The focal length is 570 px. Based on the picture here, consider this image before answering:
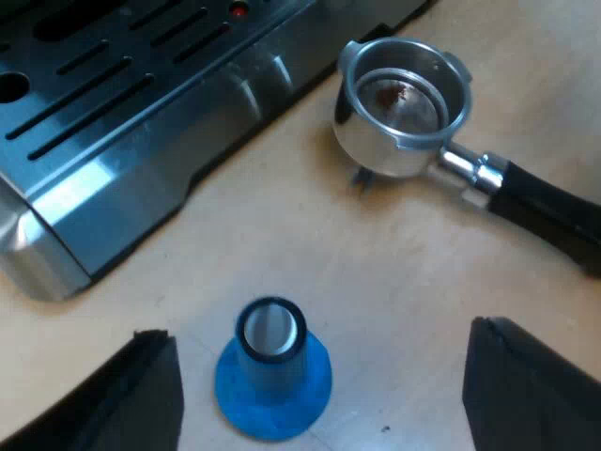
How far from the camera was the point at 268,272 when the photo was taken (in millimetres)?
281

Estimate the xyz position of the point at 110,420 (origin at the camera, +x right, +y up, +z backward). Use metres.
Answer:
(-0.028, -0.026, -0.082)

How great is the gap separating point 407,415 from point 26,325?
6.91 inches

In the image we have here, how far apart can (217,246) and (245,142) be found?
6.8cm

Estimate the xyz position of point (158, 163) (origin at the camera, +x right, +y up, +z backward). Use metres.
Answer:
(-0.067, 0.034, -0.255)

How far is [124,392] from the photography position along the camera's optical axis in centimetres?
8.9

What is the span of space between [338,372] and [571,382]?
175mm

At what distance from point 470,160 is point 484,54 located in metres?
0.124

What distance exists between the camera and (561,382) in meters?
0.088

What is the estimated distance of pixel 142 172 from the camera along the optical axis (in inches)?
9.88

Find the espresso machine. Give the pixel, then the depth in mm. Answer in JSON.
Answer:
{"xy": [140, 121], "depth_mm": 252}

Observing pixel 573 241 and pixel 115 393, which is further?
pixel 573 241

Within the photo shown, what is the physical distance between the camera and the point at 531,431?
0.303 ft

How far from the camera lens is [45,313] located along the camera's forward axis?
0.264m

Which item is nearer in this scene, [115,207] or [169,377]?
[169,377]

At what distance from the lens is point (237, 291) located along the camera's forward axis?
27.5 cm

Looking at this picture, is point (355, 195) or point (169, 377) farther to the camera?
point (355, 195)

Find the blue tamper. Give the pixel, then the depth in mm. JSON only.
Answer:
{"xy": [271, 372], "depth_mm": 194}

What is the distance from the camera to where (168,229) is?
0.289 metres

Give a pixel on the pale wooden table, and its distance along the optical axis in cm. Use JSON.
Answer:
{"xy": [376, 263], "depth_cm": 28.6}
